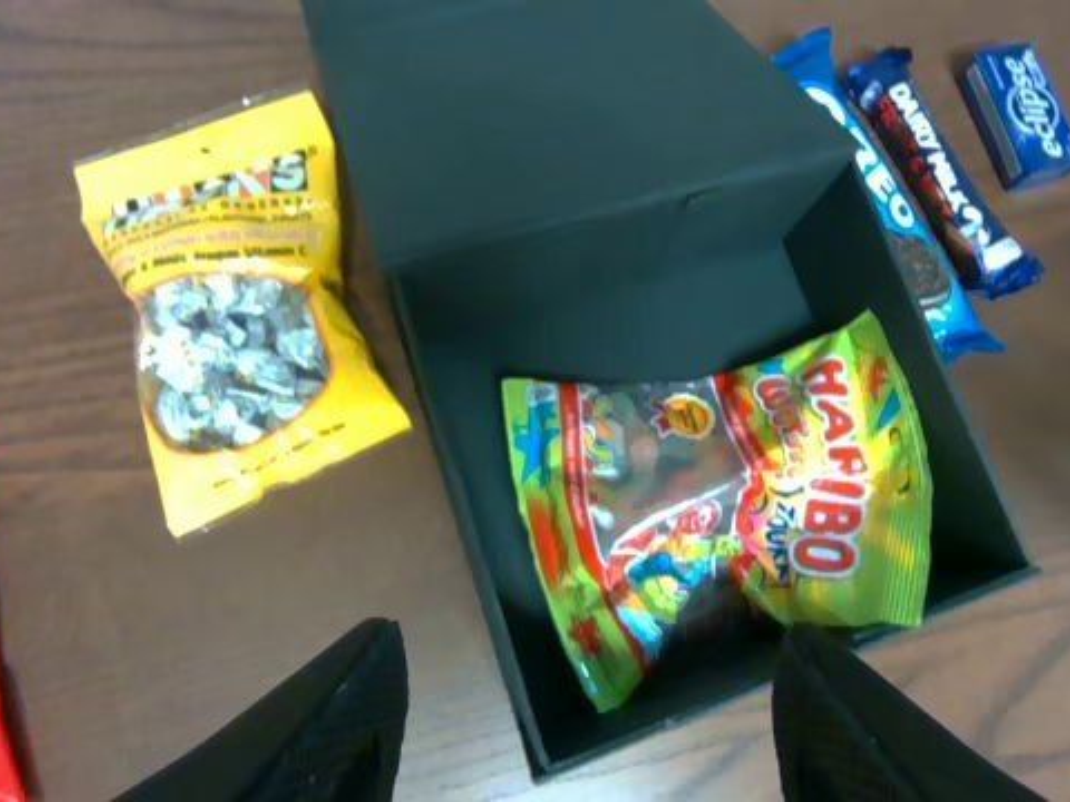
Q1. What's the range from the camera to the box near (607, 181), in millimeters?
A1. 276 millimeters

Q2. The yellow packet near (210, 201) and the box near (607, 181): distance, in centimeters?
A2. 16.3 centimeters

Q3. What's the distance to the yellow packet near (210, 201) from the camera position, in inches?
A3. 11.6 inches

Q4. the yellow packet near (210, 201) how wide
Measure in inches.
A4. 3.2 inches

